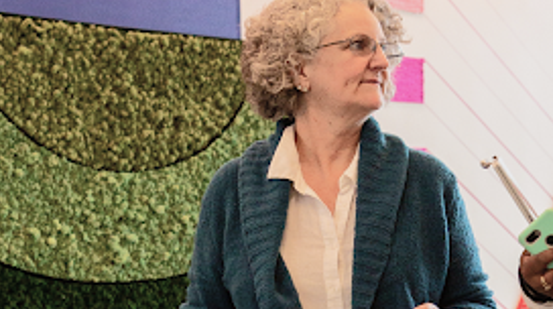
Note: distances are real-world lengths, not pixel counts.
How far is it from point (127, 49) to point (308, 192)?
1366 mm

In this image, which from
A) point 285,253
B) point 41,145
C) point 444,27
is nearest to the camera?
point 285,253

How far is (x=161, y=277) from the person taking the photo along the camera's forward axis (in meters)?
3.07

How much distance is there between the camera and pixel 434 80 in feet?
13.4

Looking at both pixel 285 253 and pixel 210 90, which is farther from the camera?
pixel 210 90

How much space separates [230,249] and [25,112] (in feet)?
4.00

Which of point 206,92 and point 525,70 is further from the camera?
point 525,70

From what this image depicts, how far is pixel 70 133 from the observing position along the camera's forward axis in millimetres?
2900

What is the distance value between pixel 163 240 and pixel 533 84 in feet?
6.89

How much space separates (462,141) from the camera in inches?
165

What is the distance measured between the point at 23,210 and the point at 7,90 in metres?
0.30

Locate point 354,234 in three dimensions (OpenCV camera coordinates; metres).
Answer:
(0.13, 0.13, 1.74)

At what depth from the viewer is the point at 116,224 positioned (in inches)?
117

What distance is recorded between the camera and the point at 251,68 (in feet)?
6.25

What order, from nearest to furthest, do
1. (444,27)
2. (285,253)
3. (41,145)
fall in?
(285,253) < (41,145) < (444,27)

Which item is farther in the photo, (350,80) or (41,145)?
(41,145)

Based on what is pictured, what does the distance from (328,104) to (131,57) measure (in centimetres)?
128

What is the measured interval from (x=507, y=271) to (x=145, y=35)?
80.4 inches

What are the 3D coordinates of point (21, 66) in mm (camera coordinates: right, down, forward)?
(-641, -221, 2811)

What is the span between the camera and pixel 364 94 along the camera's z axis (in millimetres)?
1826

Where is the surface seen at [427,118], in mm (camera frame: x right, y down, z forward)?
(579, -138, 4054)

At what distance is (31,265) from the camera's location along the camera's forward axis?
2805mm

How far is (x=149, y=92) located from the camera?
306 centimetres
